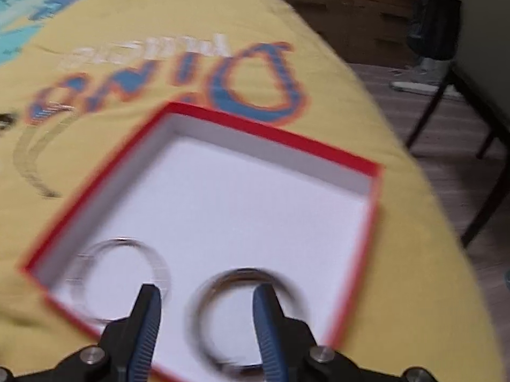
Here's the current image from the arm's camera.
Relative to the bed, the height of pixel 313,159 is 0.026 meters.
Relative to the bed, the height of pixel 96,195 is 0.017 meters.
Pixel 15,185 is 0.000 meters above the bed.
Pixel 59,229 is 0.021 meters above the bed.
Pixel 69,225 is 0.016 meters above the bed.
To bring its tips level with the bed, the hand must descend 0.085 meters.
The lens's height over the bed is 0.208 meters.
